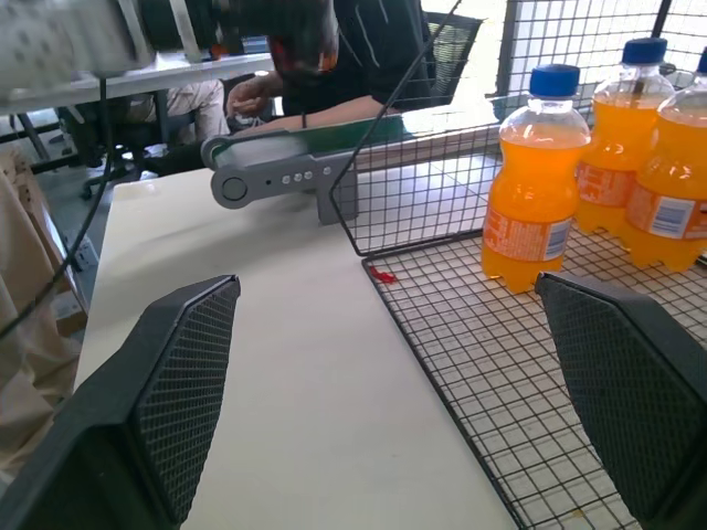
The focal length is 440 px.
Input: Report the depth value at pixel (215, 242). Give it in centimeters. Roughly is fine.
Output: Looks like 44 centimeters.
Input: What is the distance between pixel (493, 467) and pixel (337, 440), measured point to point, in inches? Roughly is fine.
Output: Somewhere around 3 inches.
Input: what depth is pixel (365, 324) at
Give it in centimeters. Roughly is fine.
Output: I'd say 33 centimeters.
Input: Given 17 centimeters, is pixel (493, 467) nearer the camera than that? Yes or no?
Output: No.
